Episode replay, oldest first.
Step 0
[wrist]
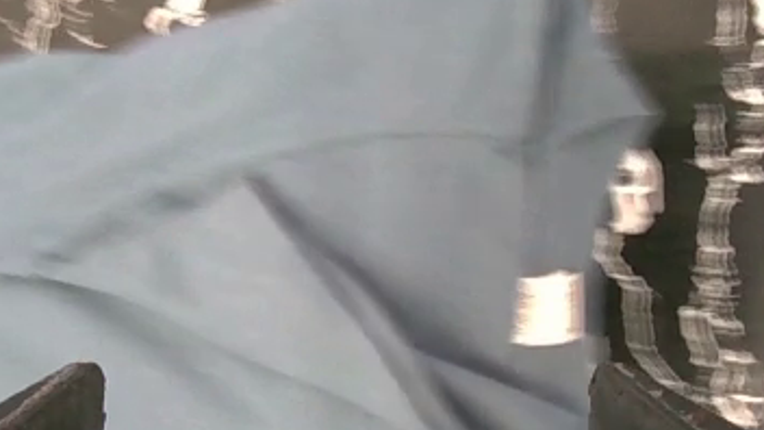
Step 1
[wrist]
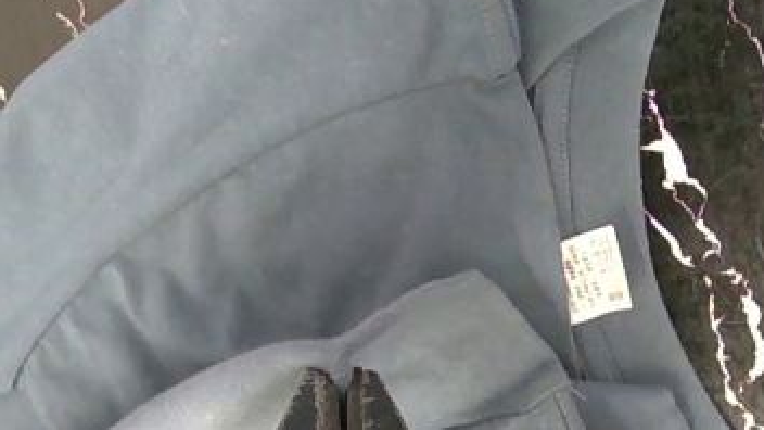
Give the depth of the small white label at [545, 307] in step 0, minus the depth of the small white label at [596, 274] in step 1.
69 mm.
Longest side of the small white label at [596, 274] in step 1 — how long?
26 mm.
